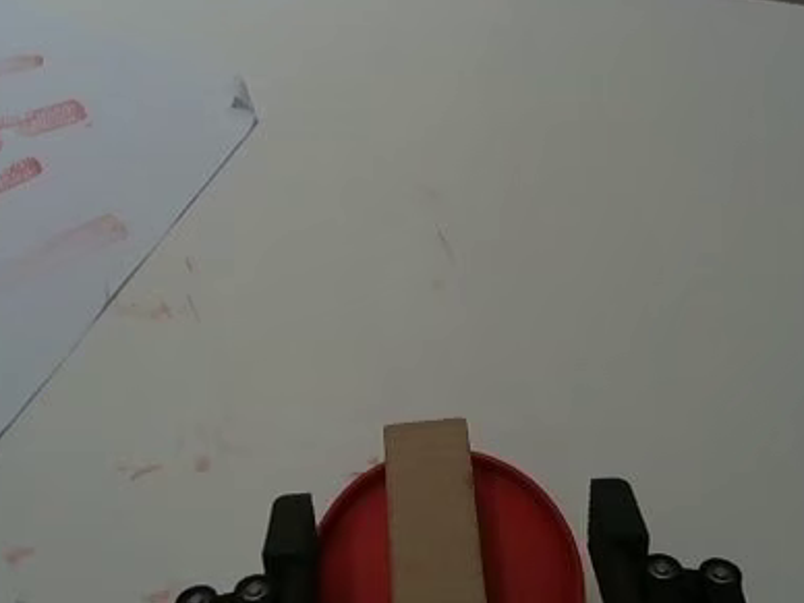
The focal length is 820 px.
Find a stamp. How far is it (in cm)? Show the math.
Pixel: (434, 539)
Edges: (387, 550), (478, 541)
Apparent size = √((478 - 387)² + (550 - 541)²) = 91 px
True size ≈ 1.9 cm
Depth = focal length × true size / apparent size = 820 × 1.9 / 91 = 17.1 cm
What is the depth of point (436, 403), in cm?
22.0
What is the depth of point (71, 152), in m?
0.28
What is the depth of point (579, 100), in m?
0.28
